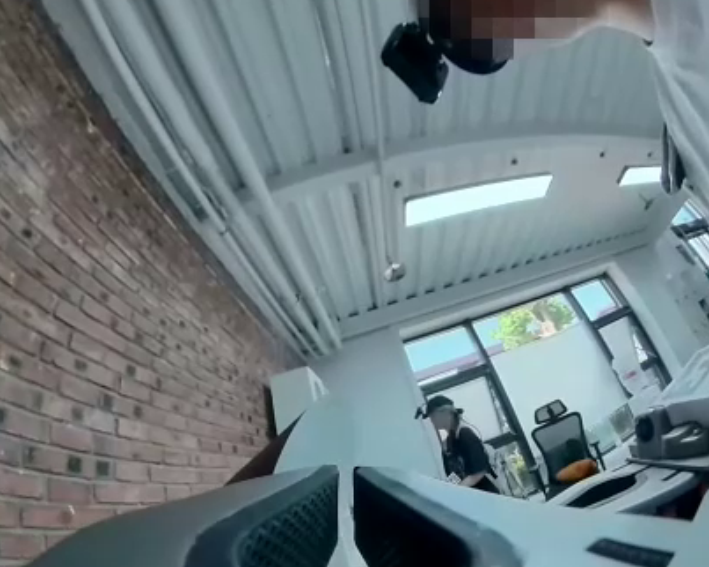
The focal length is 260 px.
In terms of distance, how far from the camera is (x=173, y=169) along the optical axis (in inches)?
47.16

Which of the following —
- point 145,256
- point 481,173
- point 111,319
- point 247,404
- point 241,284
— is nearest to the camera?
point 111,319

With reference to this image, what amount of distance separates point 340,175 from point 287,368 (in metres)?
1.556

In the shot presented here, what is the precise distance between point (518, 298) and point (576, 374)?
1.220 m

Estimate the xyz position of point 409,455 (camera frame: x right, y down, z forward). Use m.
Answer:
(0.550, 1.642, 2.206)

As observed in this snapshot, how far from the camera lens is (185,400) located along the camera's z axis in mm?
803

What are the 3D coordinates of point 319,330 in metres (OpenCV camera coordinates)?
(-0.347, 0.454, 2.574)

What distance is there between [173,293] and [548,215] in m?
3.399

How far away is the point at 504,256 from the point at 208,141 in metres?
3.098

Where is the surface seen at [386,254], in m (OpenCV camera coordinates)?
(0.294, -0.274, 2.503)

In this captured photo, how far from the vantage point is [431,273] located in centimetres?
294.5

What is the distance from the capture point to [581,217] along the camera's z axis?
277.5 centimetres

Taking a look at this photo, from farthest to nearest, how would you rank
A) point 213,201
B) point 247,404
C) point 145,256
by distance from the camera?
point 213,201, point 247,404, point 145,256

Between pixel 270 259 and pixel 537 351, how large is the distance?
322.7 centimetres

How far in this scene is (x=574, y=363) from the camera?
2.714 metres

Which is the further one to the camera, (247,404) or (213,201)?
(213,201)

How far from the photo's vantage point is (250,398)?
1309mm

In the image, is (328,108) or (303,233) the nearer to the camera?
(328,108)

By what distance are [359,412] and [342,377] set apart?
1.452 ft

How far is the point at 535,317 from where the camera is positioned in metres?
3.172

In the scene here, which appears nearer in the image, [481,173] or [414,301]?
[481,173]

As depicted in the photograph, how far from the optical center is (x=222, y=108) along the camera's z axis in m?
0.985

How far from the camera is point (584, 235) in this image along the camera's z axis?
3.079 m
